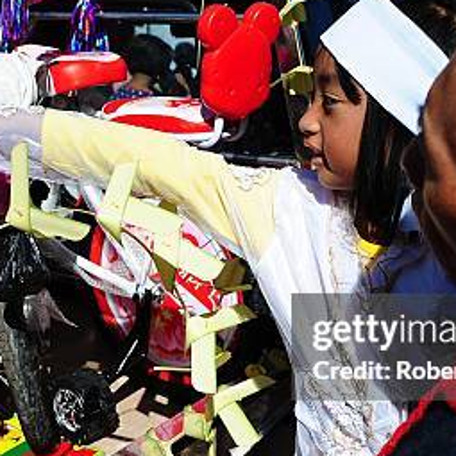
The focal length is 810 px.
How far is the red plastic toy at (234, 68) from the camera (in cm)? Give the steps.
Opposite edges: (227, 6), (227, 120)
Physical size ~ 30.9 cm
Size in the image = 120 - 6 = 114 px
Distance from the camera = focal length * physical size / size in the image = 810 * 30.9 / 114 = 219.6 cm
